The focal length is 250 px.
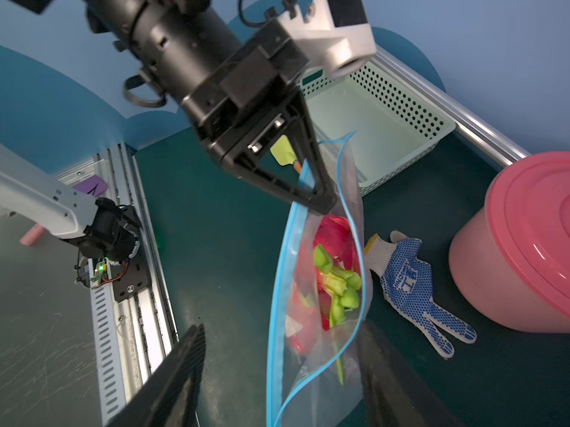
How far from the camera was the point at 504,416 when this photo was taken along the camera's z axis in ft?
1.245

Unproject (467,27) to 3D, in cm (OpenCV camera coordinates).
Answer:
(36.0, -34.4, 49.7)

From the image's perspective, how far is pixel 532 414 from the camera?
0.379 m

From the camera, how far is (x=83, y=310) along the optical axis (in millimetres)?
477

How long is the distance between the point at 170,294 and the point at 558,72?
2.527ft

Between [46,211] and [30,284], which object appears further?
[30,284]

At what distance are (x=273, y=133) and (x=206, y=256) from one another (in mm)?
416

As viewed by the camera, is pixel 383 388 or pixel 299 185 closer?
pixel 383 388

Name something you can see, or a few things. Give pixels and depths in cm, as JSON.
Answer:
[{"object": "glove", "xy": [413, 283], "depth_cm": 44.2}]

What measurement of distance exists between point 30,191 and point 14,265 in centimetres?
39.4

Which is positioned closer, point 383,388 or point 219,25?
point 383,388

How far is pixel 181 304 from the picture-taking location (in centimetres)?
47.3

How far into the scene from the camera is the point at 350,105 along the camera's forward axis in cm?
68.5

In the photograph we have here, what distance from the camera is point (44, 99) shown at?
514mm

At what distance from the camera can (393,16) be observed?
616 millimetres

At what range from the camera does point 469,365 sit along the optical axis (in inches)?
16.01

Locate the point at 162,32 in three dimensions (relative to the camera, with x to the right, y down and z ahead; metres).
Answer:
(-0.074, -0.102, 0.140)

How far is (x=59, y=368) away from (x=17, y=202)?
316 mm
